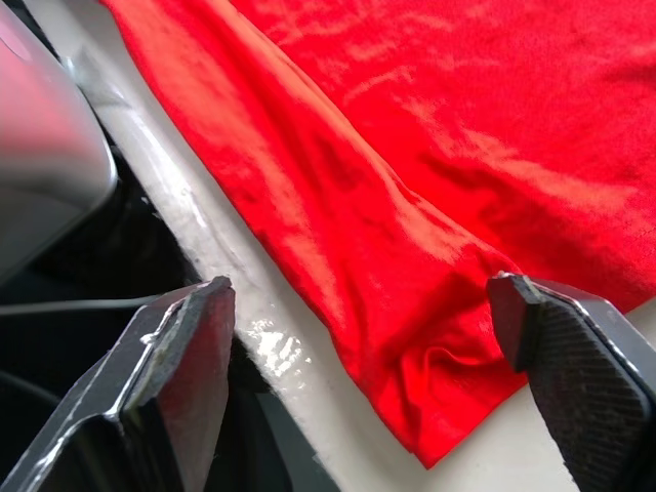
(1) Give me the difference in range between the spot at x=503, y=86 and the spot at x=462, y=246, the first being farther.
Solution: 2.5 centimeters.
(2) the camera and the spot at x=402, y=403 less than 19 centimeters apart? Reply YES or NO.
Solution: YES.
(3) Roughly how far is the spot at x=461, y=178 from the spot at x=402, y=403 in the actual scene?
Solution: 8.0 centimeters.
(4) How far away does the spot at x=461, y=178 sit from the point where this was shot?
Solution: 14.4 centimeters.
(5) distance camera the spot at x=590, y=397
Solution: 6.6 centimeters.
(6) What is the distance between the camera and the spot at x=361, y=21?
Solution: 18.5 centimeters.
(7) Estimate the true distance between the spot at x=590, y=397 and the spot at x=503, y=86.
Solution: 12.1 centimeters.
